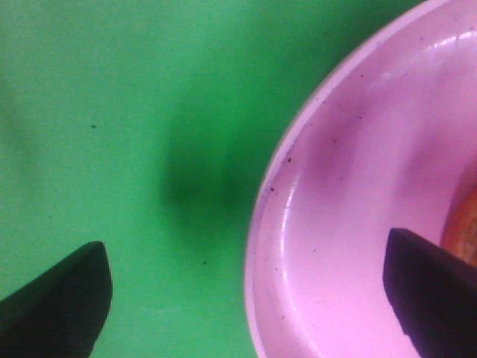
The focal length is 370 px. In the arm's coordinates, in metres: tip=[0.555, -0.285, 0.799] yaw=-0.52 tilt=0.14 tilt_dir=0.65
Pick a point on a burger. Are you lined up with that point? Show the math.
Burger: pixel (465, 227)
Going straight down, the gripper lands at: (232, 221)
Gap right in the picture ≈ 0.094 m
Gap up in the picture ≈ -0.001 m
Picture right, in the arm's axes = (cos(yaw), sin(yaw)) = (cos(-0.52), sin(-0.52)) = (0.868, -0.497)
Picture up, in the arm's axes = (-sin(yaw), cos(yaw)) = (0.497, 0.868)
Move = gap right · picture right + gap up · picture up = 0.094 · (0.868, -0.497) + (-0.001) · (0.497, 0.868) = (0.081, -0.048) m
Target = tip + move = (0.555, -0.285) + (0.081, -0.048) = (0.636, -0.333) m
Length of the move = √(0.081² + (-0.048)²) = 0.094 m
Lined up (within 0.02 m)? 0.094 ≥ 0.02, so no
